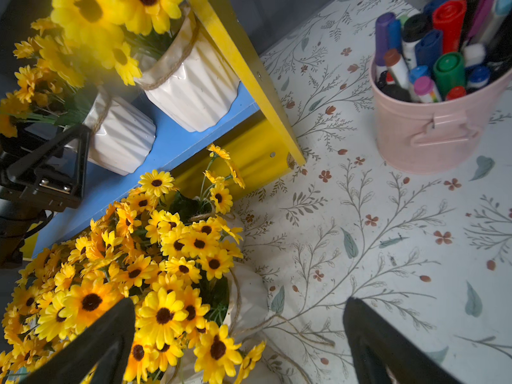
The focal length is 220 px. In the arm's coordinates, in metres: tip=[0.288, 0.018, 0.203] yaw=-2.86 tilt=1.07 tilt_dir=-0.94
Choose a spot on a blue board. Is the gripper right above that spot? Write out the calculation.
Blue board: at (178, 143)
Going straight down, the gripper lands at: (335, 314)
Error right in the picture ≈ -0.127 m
Error up in the picture ≈ 0.176 m
Picture right, in the arm's axes = (cos(yaw), sin(yaw)) = (cos(-2.86), sin(-2.86)) = (-0.961, -0.278)
Picture up, in the arm's axes = (-sin(yaw), cos(yaw)) = (0.278, -0.961)
Move = error right * picture right + error up * picture up = -0.127 * (-0.961, -0.278) + 0.176 * (0.278, -0.961) = (0.171, -0.134) m
New position = tip + move = (0.288, 0.018) + (0.171, -0.134) = (0.459, -0.116) m
Length of the move = sqrt(0.171^2 + (-0.134)^2) = 0.217 m
Lined up (within 0.02 m)? 0.217 >= 0.02, so no
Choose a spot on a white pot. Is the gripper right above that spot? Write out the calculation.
White pot: at (123, 138)
Going straight down, the gripper lands at: (335, 314)
Error right in the picture ≈ -0.191 m
Error up in the picture ≈ 0.185 m
Picture right, in the arm's axes = (cos(yaw), sin(yaw)) = (cos(-2.86), sin(-2.86)) = (-0.961, -0.278)
Picture up, in the arm's axes = (-sin(yaw), cos(yaw)) = (0.278, -0.961)
Move = error right * picture right + error up * picture up = -0.191 * (-0.961, -0.278) + 0.185 * (0.278, -0.961) = (0.235, -0.125) m
New position = tip + move = (0.288, 0.018) + (0.235, -0.125) = (0.523, -0.107) m
Length of the move = sqrt(0.235^2 + (-0.125)^2) = 0.266 m
Lined up (within 0.02 m)? 0.266 >= 0.02, so no
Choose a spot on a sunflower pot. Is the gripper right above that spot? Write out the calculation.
Sunflower pot: at (189, 83)
Going straight down, the gripper lands at: (335, 314)
Error right in the picture ≈ -0.058 m
Error up in the picture ≈ 0.177 m
Picture right, in the arm's axes = (cos(yaw), sin(yaw)) = (cos(-2.86), sin(-2.86)) = (-0.961, -0.278)
Picture up, in the arm's axes = (-sin(yaw), cos(yaw)) = (0.278, -0.961)
Move = error right * picture right + error up * picture up = -0.058 * (-0.961, -0.278) + 0.177 * (0.278, -0.961) = (0.105, -0.154) m
New position = tip + move = (0.288, 0.018) + (0.105, -0.154) = (0.393, -0.136) m
Length of the move = sqrt(0.105^2 + (-0.154)^2) = 0.186 m
Lined up (within 0.02 m)? 0.186 >= 0.02, so no
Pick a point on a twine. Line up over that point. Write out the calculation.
Twine: at (163, 79)
Going straight down, the gripper lands at: (335, 314)
Error right in the picture ≈ -0.073 m
Error up in the picture ≈ 0.174 m
Picture right, in the arm's axes = (cos(yaw), sin(yaw)) = (cos(-2.86), sin(-2.86)) = (-0.961, -0.278)
Picture up, in the arm's axes = (-sin(yaw), cos(yaw)) = (0.278, -0.961)
Move = error right * picture right + error up * picture up = -0.073 * (-0.961, -0.278) + 0.174 * (0.278, -0.961) = (0.119, -0.147) m
New position = tip + move = (0.288, 0.018) + (0.119, -0.147) = (0.407, -0.129) m
Length of the move = sqrt(0.119^2 + (-0.147)^2) = 0.189 m
Lined up already (within 0.02 m)? 0.189 >= 0.02, so no
